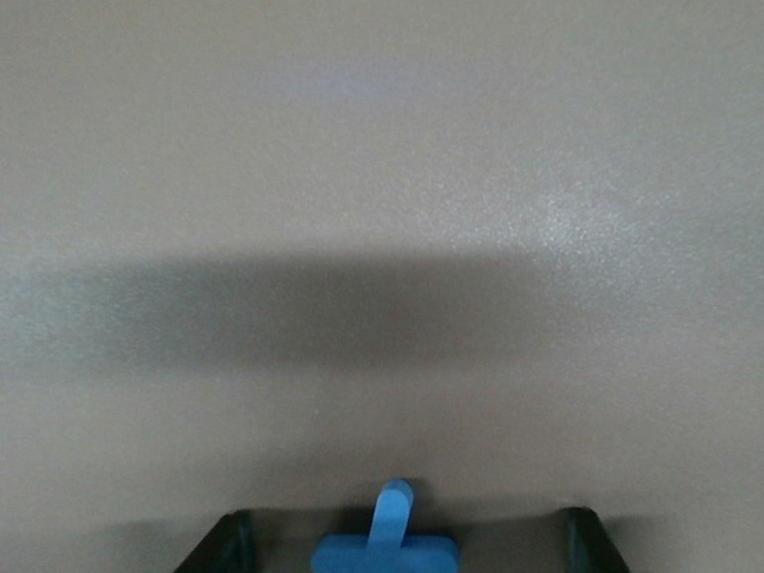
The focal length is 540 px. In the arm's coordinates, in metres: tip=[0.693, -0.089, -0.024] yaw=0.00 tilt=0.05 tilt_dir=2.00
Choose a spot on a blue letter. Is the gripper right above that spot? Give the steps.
Blue letter: pixel (383, 557)
Going straight down, the gripper lands at: (411, 520)
Error right in the picture ≈ -0.005 m
Error up in the picture ≈ 0.004 m
Picture right, in the arm's axes = (cos(yaw), sin(yaw)) = (cos(0.00), sin(0.00)) = (1.000, 0.000)
Picture up, in the arm's axes = (-sin(yaw), cos(yaw)) = (0.000, 1.000)
Move = error right · picture right + error up · picture up = -0.005 · (1.000, 0.000) + 0.004 · (0.000, 1.000) = (-0.005, 0.004) m
Goal = tip + move = (0.693, -0.089) + (-0.005, 0.004) = (0.688, -0.085) m
Length of the move = √((-0.005)² + 0.004²) = 0.006 m
Lined up (within 0.02 m)? 0.006 < 0.02, so yes
